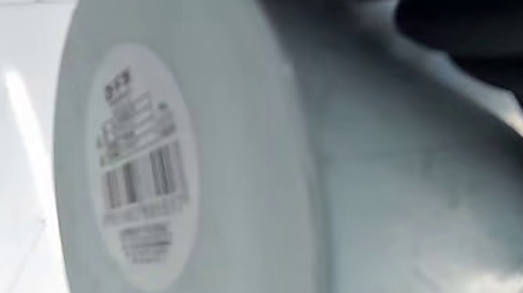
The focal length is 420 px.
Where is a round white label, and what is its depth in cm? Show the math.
Location: (140, 138)
Edge pixels: (131, 42), (154, 290)
Size in the image = sqrt((154 - 131)**2 + (290 - 42)**2) = 249 px
Physical size ~ 4.4 cm
Distance = focal length * physical size / size in the image = 420 * 4.4 / 249 = 7.4 cm
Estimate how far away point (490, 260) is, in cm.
6.4
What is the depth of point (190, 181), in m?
0.064
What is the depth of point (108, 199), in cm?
8.2
